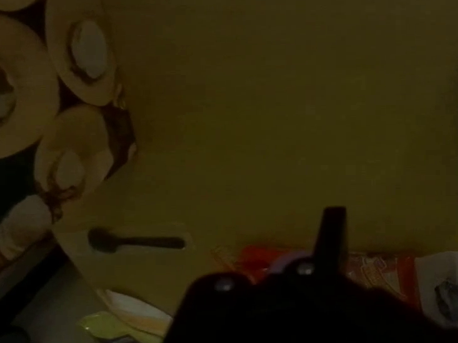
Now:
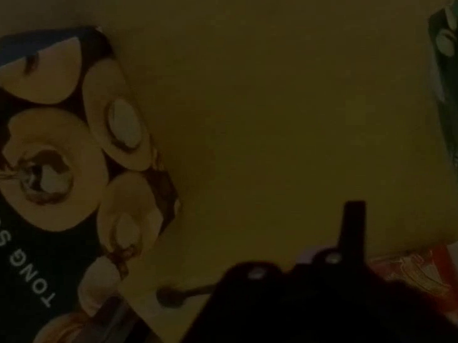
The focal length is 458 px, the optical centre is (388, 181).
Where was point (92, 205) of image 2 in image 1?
[33, 136]
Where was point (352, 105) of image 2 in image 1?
[352, 92]
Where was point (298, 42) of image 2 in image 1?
[309, 11]
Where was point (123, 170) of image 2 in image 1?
[78, 102]
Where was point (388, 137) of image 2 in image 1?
[382, 135]
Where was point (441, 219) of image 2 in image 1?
[414, 229]
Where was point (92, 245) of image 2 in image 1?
[25, 181]
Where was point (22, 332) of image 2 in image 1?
out of view
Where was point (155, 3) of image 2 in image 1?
out of view
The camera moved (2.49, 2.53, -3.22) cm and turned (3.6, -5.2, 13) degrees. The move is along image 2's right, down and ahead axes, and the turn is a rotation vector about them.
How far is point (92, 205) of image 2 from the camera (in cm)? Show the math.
Same point in image 1: (33, 136)
Lens distortion: small
Without the rotation = (33, 136) rotated by (-3.6, 5.2, -13) degrees = (97, 238)
Parallax in y = 238 - 205 = 33 px
Pixels from centre = 238 - 181 = 57 px
Depth = (focal length * move down - pixels from centre * move ahead) / parallax = (458 * 2.53 - 57 * (-3.22)) / 33 = (1158.74 - (-183.54)) / 33 = 1342.28 / 33 = 40.7 cm
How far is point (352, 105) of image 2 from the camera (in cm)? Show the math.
Same point in image 1: (352, 92)
Lens distortion: small
Without the rotation = (352, 92) rotated by (-3.6, 5.2, -13) degrees = (378, 127)
Parallax in x = 378 - 352 = 26 px
Pixels from centre = 378 - 388 = -10 px
Depth = (focal length * move right - pixels from centre * move ahead) / parallax = (458 * 2.49 - (-10) * (-3.22)) / 26 = (1140.42 - 32.2) / 26 = 1108.22 / 26 = 42.6 cm
